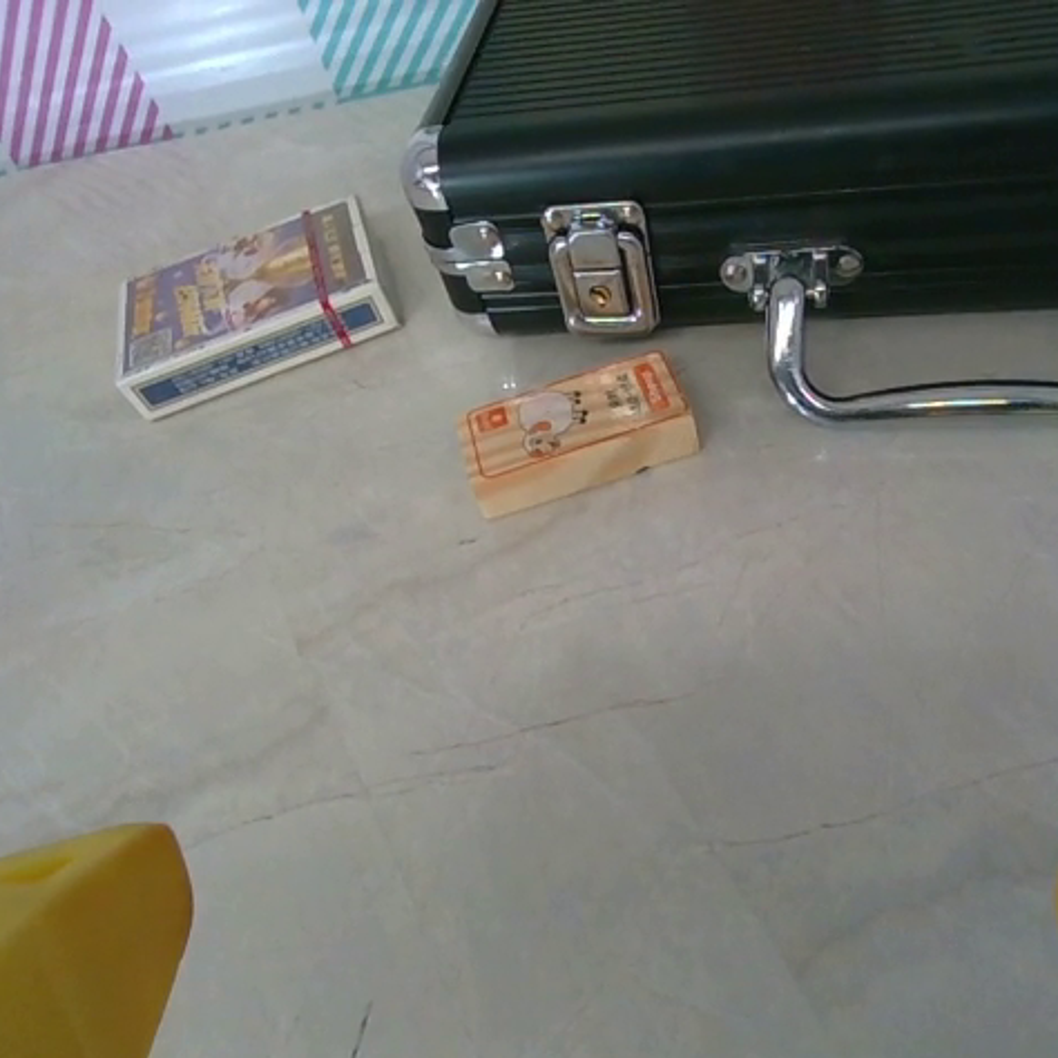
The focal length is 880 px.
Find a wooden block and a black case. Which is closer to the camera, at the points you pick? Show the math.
Wooden block: pixel (590, 429), depth ≈ 22.6 cm
Black case: pixel (882, 155), depth ≈ 20.0 cm
Comparison: 20.0 < 22.6
Answer: black case
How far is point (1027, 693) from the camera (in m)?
0.180
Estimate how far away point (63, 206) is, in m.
0.389
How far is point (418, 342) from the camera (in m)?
0.284
